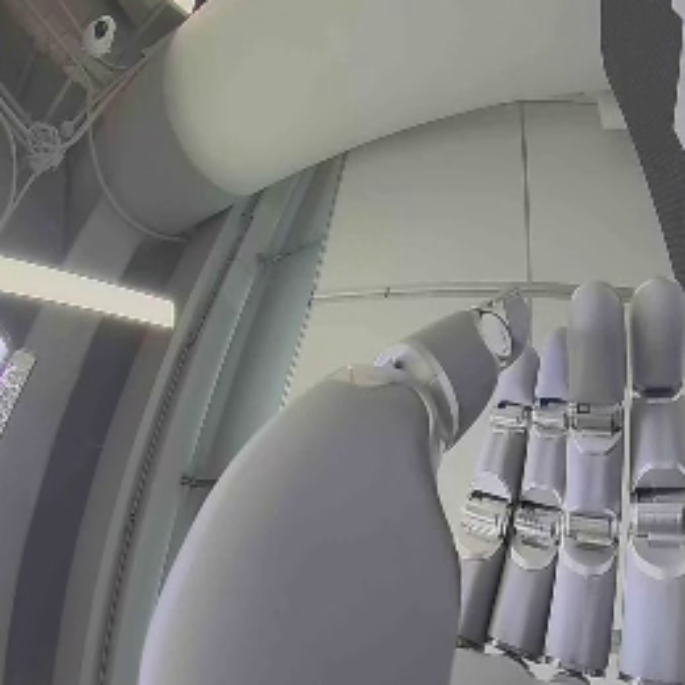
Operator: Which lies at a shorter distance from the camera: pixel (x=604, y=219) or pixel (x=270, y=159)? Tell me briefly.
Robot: From the camera's viewpoint, the closer of pixel (x=604, y=219) and pixel (x=270, y=159) is pixel (x=604, y=219).
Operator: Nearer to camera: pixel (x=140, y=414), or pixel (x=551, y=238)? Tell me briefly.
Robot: Between pixel (x=140, y=414) and pixel (x=551, y=238), the lens is nearest to pixel (x=551, y=238).
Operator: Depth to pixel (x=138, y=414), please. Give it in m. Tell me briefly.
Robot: In this image, the depth of pixel (x=138, y=414) is roughly 1.66 metres.
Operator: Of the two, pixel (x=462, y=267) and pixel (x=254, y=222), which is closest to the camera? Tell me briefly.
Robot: For pixel (x=462, y=267) versus pixel (x=254, y=222), closer to the camera is pixel (x=462, y=267).
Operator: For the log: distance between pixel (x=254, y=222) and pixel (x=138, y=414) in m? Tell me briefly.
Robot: From pixel (x=254, y=222) to pixel (x=138, y=414) it is 1.01 metres.
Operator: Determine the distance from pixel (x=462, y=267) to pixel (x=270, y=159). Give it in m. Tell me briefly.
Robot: The estimated distance from pixel (x=270, y=159) to pixel (x=462, y=267) is 0.89 metres.
